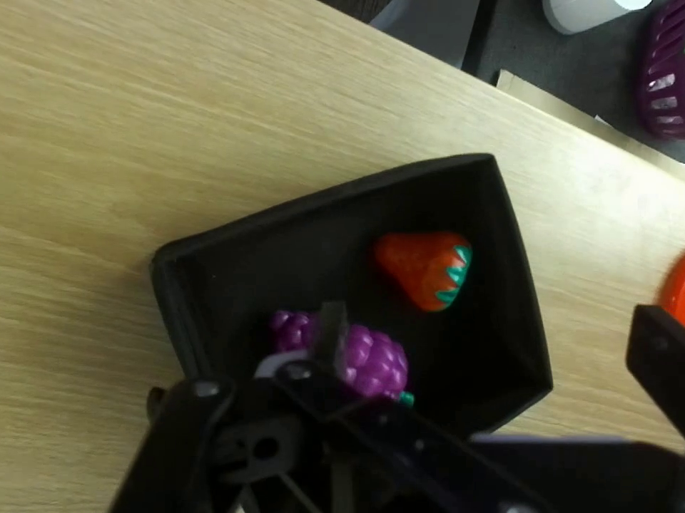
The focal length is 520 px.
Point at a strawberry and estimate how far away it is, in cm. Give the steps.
Position in the image: (426, 258)
Opposite edges: (385, 271), (467, 271)
Apparent size = 467 − 385 = 82 px
Real size ≈ 4.4 cm
Depth = focal length × real size ÷ apparent size = 520 × 4.4 ÷ 82 = 27.9 cm
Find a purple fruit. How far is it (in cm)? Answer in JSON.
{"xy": [375, 375], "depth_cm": 25.4}
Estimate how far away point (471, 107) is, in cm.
32.1
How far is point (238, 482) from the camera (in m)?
0.11
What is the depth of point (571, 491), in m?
0.08
